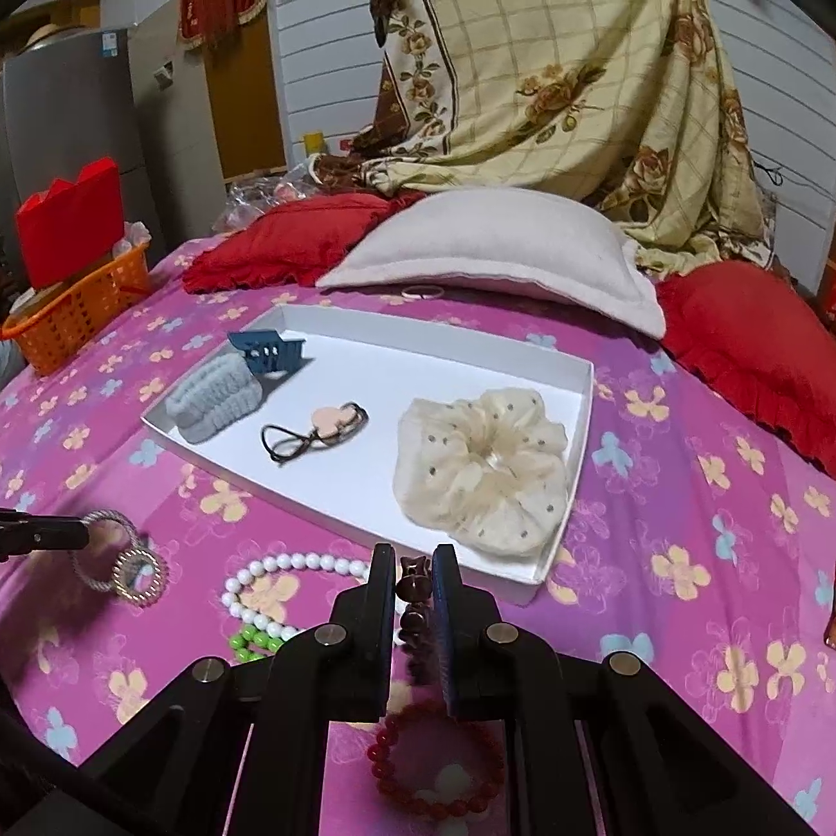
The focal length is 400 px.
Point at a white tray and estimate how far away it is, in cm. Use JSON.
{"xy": [585, 411], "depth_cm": 27.3}
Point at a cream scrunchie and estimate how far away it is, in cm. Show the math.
Pixel: (482, 470)
Edges: (395, 466), (571, 476)
Apparent size = sqrt((571 - 395)^2 + (476 - 466)^2) = 176 px
Actual size: about 10.4 cm
Depth = focal length * actual size / apparent size = 400 * 10.4 / 176 = 23.6 cm
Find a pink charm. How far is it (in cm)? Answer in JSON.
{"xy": [327, 419], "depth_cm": 30.3}
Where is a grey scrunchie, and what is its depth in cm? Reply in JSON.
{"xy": [214, 402], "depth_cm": 29.9}
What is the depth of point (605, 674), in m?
0.060
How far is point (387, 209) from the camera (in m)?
0.523
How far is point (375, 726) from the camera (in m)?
0.163
